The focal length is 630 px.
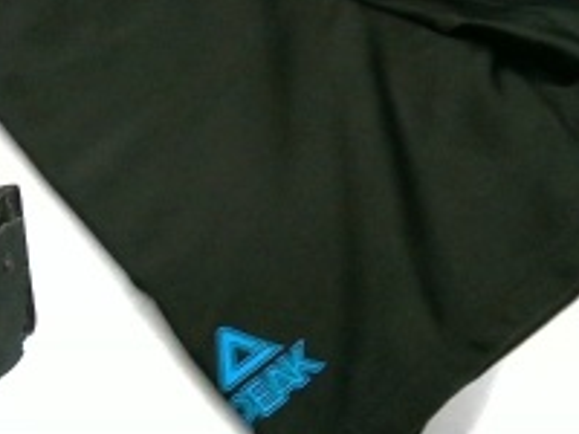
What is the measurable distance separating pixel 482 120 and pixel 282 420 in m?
0.14

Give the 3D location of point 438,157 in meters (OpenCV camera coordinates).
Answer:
(0.055, -0.022, 0.234)

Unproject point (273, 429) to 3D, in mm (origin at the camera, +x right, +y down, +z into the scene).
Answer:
(-5, 60, 180)

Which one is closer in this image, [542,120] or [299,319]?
[299,319]

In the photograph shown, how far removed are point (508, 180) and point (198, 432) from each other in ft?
0.45

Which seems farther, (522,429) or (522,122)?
(522,122)

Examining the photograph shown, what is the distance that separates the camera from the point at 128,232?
21.8cm

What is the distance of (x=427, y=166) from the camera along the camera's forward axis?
9.13 inches

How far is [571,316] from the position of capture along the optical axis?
0.688ft

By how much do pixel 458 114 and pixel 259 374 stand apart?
0.13 metres

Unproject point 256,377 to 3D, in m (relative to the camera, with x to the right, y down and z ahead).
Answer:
(-0.010, 0.047, 0.188)

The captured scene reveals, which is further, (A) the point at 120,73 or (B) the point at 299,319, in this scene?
(A) the point at 120,73

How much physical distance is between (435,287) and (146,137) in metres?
0.12

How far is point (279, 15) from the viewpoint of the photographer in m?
0.28

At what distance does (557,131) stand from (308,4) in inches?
4.73

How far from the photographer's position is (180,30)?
271 mm

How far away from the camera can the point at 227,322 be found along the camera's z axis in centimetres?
19.9

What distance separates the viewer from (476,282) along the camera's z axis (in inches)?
8.11

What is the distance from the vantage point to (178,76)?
25.6 centimetres

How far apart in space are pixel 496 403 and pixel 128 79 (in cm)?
18.3

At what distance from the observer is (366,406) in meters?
0.18
